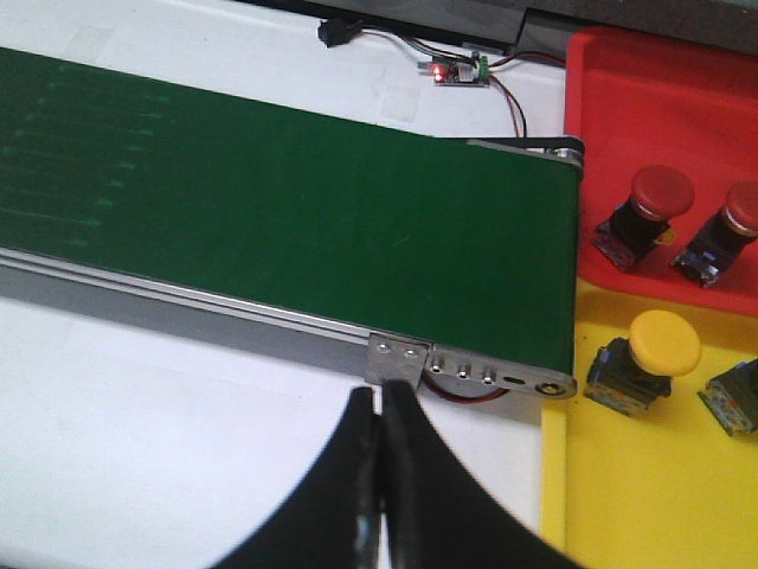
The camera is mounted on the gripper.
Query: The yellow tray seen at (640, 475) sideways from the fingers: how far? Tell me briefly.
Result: It's 153 millimeters to the right.
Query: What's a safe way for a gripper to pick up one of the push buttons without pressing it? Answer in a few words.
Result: Grip the black base's sides
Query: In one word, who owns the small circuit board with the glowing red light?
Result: Unknown
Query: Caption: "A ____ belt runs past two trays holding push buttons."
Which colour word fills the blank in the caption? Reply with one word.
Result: Green
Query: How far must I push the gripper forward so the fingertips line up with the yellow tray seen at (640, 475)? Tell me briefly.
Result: I'd say 188 millimeters.
